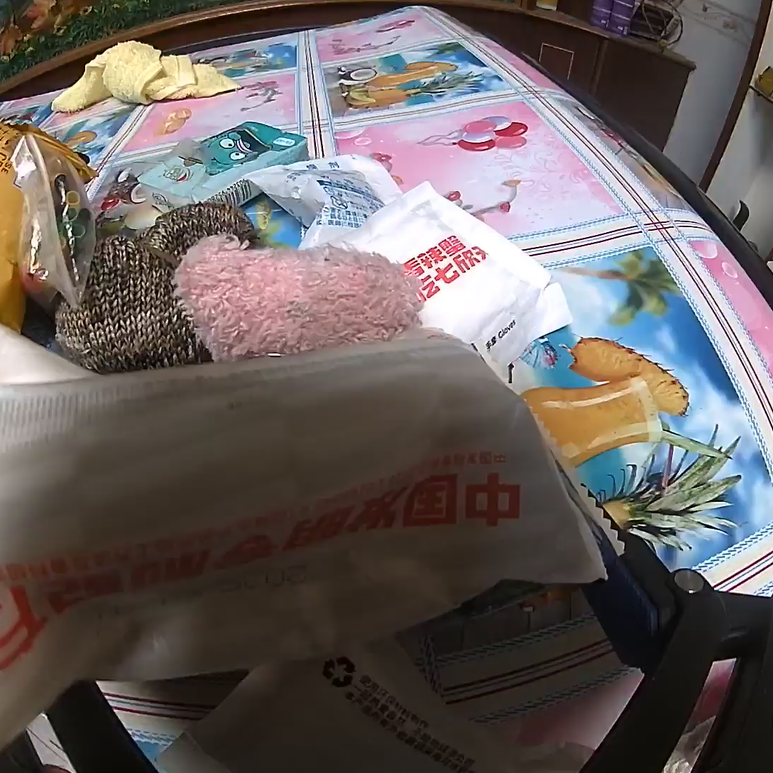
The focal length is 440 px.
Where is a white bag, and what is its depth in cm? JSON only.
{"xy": [485, 292], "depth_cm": 13.8}
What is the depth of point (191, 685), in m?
0.082
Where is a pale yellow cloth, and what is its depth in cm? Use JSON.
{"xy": [130, 71], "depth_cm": 28.7}
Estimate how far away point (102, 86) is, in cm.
32.4
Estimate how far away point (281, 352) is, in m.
0.101
